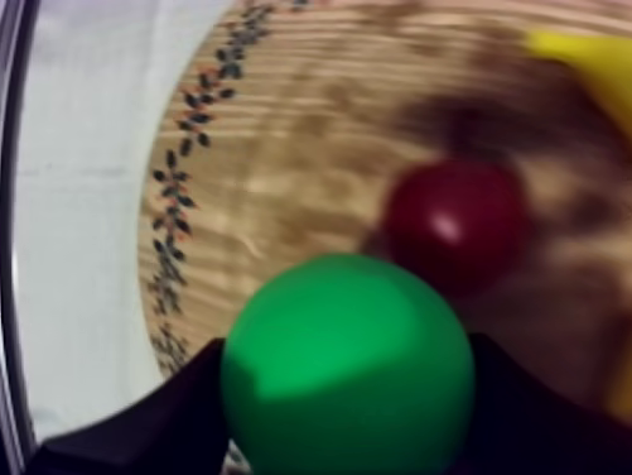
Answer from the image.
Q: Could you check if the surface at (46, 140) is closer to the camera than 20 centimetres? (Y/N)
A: N
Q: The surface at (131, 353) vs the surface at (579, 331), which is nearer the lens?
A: That's the surface at (579, 331).
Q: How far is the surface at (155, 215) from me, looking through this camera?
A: That's 22.3 centimetres.
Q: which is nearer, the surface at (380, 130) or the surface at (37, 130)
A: the surface at (380, 130)
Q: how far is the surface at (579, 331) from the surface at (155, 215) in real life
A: My estimate is 19.0 centimetres.
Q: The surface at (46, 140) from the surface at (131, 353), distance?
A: Roughly 14.1 centimetres.
